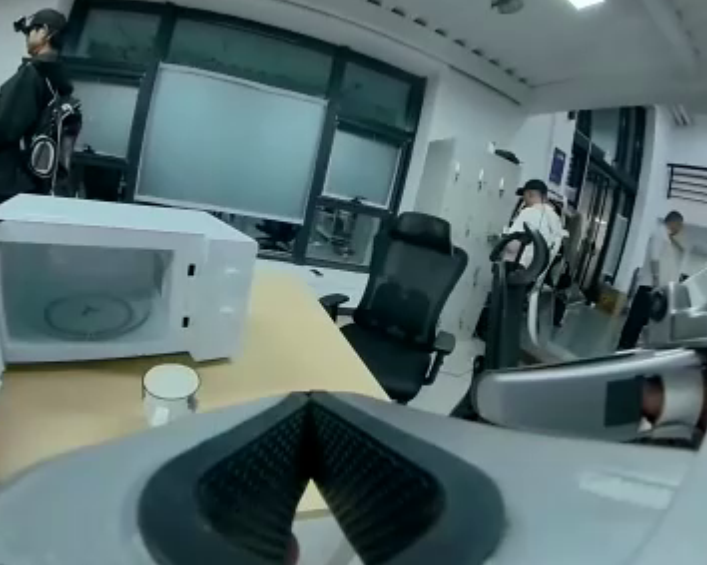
Nearer to camera: the point at (442, 232), or the point at (490, 8)?
A: the point at (442, 232)
B: the point at (490, 8)
A: the point at (442, 232)
which of the point at (276, 206) and the point at (78, 112) does the camera see from farther away
A: the point at (78, 112)
B: the point at (276, 206)
B: the point at (276, 206)
What's the range from the camera to the point at (100, 30)?
A: 1.52 metres
B: 0.84 metres
C: 2.74 metres
D: 0.47 metres
A: 1.52 metres
Compute the depth of the point at (376, 194) in camera coordinates.
A: 1.90 metres
B: 3.04 metres
B: 3.04 metres
